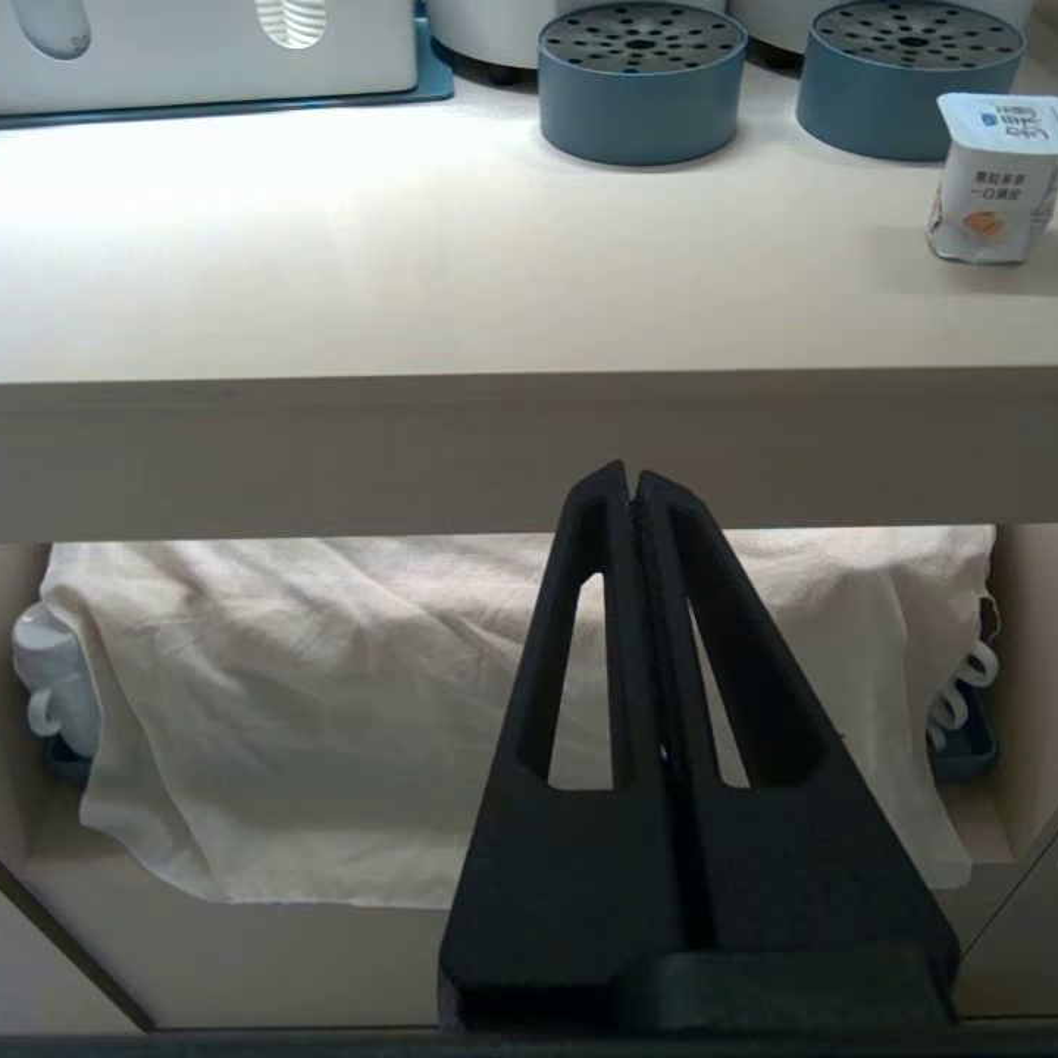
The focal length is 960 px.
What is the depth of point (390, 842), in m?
0.782
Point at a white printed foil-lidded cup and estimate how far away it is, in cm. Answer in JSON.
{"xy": [1021, 134], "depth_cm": 41.9}
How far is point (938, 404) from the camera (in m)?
0.415
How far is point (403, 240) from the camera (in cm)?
48.5
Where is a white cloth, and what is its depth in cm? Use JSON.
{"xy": [303, 659], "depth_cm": 74.3}
